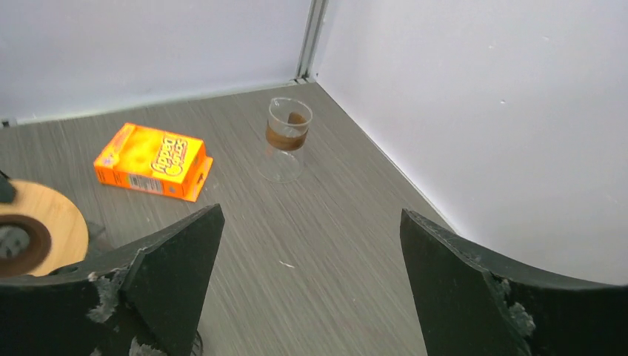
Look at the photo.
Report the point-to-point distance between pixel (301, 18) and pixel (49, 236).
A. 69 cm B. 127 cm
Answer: A. 69 cm
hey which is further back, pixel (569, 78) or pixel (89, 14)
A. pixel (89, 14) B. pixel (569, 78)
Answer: A. pixel (89, 14)
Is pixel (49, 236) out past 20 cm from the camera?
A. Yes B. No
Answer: A. Yes
